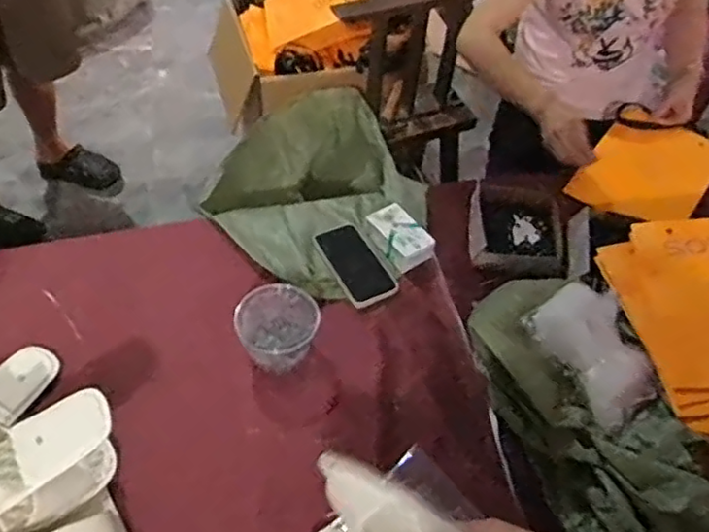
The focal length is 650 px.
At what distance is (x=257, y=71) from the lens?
176.3cm

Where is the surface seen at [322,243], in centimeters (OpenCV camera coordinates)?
(-5.5, -3.9, 112.1)

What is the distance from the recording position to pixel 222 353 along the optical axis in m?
0.969

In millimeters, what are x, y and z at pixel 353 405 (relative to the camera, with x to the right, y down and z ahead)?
(-2, 199, 927)

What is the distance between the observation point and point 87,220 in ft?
6.540

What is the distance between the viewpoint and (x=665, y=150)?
132.1cm

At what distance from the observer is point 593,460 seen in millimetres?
790

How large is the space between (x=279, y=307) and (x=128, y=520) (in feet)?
1.115

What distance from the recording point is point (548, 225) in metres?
1.204

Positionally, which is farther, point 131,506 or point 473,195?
point 473,195

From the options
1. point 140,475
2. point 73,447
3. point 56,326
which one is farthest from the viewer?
point 56,326

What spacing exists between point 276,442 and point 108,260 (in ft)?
1.449

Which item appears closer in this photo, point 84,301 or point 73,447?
point 73,447

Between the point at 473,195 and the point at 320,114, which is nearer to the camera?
the point at 473,195

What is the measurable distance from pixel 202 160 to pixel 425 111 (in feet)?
3.067

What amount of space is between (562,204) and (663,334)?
15.04 inches

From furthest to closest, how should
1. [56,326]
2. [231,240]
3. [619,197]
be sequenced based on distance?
1. [619,197]
2. [231,240]
3. [56,326]

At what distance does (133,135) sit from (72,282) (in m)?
1.547

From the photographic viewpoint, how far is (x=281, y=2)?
1.926 m

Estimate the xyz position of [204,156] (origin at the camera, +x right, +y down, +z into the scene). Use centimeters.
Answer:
(-52.5, -38.2, 227.1)

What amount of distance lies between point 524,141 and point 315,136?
473mm

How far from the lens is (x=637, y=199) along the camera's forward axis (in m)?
1.358

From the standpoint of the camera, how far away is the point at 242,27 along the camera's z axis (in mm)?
1928
